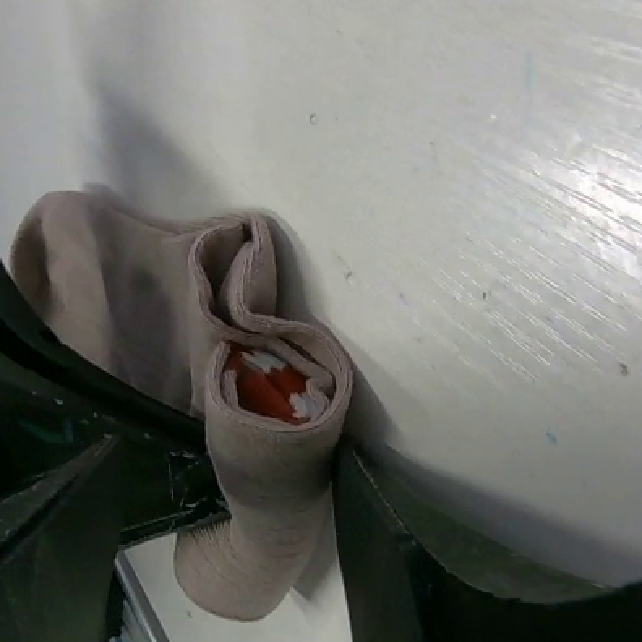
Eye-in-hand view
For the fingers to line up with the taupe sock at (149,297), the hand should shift 28 millimeters to the left.
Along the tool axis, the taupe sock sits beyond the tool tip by 71 millimeters.
